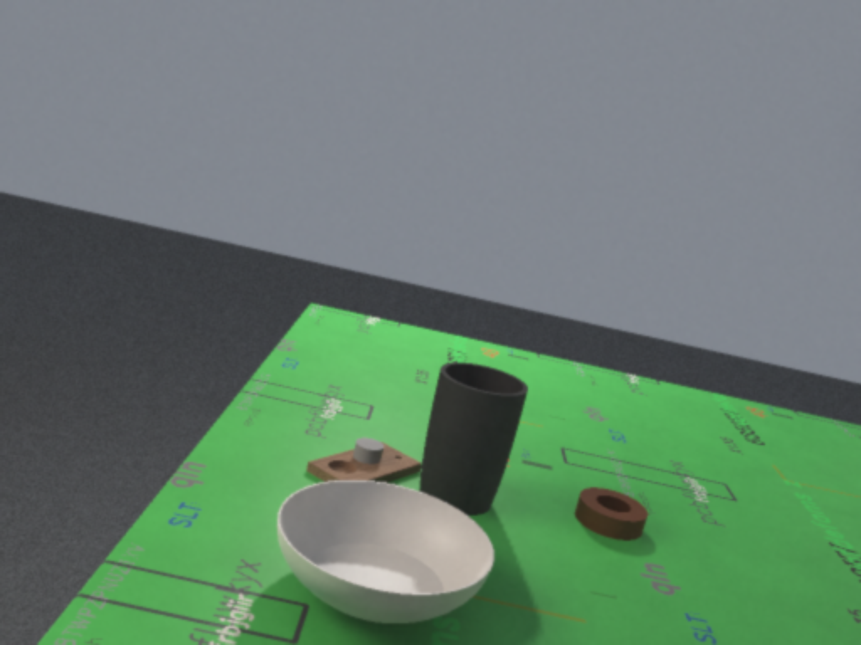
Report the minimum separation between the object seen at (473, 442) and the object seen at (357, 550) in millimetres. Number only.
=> 71
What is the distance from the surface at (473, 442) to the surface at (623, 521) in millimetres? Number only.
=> 155
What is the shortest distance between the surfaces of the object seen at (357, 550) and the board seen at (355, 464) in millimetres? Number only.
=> 69
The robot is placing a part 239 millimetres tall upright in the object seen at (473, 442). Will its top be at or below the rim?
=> Nope
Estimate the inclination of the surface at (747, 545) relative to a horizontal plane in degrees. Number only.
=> 0
